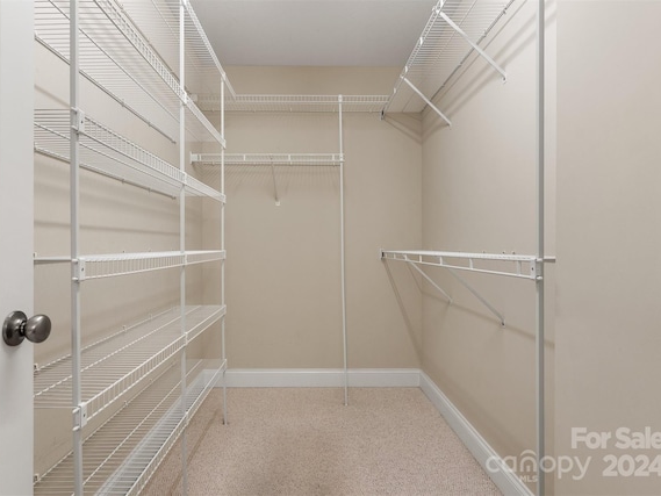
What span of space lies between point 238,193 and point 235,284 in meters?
0.67

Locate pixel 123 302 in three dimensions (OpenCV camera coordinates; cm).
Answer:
(-91, 24, 151)

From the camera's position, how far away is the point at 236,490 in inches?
59.2

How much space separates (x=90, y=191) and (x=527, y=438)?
6.24 feet

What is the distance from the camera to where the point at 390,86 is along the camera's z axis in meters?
2.59

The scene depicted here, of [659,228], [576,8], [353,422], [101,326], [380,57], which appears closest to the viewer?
[659,228]

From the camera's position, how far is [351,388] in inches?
101

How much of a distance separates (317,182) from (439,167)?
86 cm

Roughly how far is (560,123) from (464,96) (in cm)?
119

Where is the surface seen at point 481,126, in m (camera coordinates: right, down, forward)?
(0.71, -0.58, 1.69)

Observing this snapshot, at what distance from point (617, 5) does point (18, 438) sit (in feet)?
4.41

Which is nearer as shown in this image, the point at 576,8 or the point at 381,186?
the point at 576,8

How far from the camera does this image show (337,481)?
1.58 meters

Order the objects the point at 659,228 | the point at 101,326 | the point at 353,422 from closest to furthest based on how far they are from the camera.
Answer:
the point at 659,228, the point at 101,326, the point at 353,422

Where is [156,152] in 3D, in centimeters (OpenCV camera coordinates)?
(-94, -51, 185)

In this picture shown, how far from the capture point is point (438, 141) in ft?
7.49

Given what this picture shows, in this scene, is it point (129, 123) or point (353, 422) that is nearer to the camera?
point (129, 123)

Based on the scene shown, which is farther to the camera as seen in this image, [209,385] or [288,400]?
[288,400]

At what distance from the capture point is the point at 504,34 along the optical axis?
148cm

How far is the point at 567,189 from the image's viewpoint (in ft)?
2.63

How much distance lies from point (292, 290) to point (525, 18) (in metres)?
2.00

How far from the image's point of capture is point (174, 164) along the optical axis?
83.5 inches

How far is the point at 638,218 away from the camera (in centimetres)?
64
